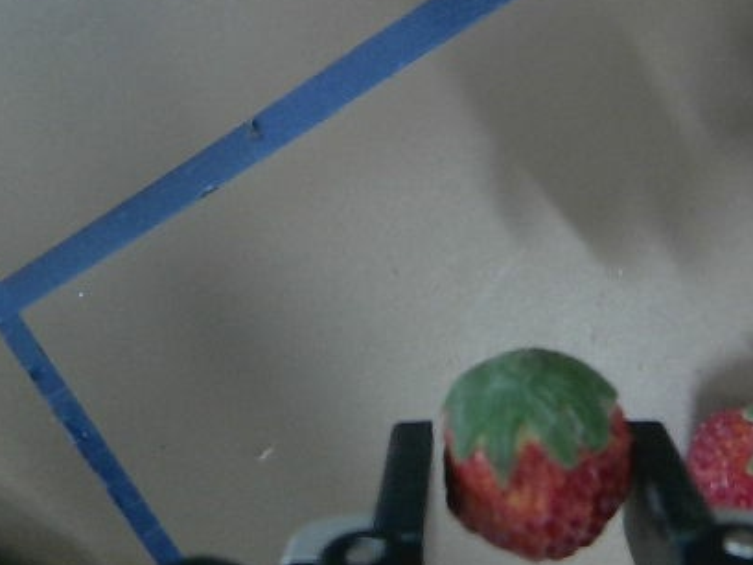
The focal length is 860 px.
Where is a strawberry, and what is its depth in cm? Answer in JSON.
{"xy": [534, 459], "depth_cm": 13.6}
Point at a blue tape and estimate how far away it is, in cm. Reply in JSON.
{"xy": [479, 0], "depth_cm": 18.9}
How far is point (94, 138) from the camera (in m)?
0.221
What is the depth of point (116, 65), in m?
0.214
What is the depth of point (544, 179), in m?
0.195
